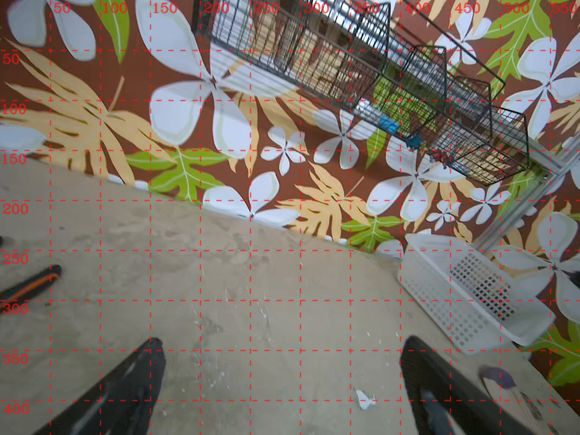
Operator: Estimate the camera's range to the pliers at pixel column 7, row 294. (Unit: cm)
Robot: 22.5
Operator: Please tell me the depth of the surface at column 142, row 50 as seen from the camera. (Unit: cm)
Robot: 37.4
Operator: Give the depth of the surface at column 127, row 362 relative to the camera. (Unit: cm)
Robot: 7.7
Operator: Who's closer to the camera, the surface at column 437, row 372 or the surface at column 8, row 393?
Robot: surface at column 437, row 372
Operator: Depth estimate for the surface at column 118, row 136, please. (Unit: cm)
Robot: 43.2
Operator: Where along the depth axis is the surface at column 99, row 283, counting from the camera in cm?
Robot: 28.9
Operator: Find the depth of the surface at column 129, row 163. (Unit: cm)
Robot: 46.0
